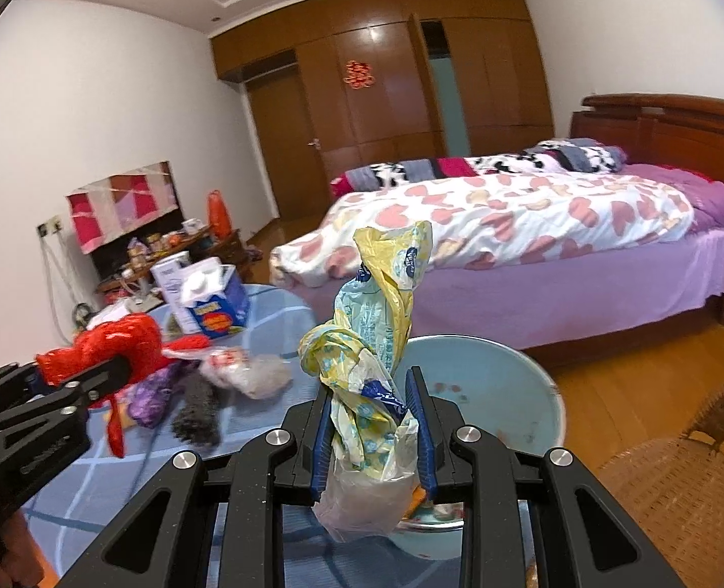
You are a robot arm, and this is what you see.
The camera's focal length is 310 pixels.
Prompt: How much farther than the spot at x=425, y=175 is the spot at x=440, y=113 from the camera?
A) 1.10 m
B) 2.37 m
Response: A

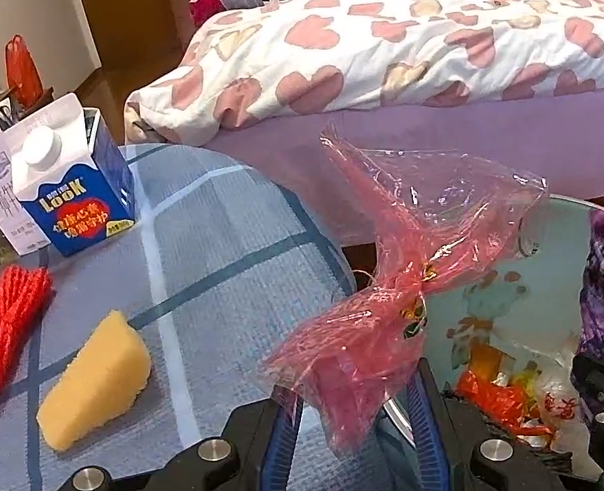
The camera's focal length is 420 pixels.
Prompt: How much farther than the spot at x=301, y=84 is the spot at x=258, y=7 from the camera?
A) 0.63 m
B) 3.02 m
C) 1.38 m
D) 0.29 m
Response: A

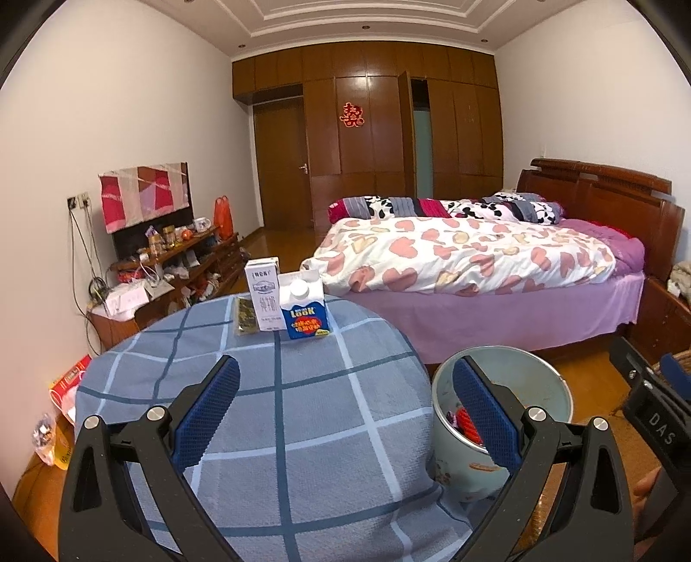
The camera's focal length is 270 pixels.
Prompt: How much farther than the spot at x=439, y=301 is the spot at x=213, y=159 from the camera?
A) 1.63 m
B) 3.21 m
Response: A

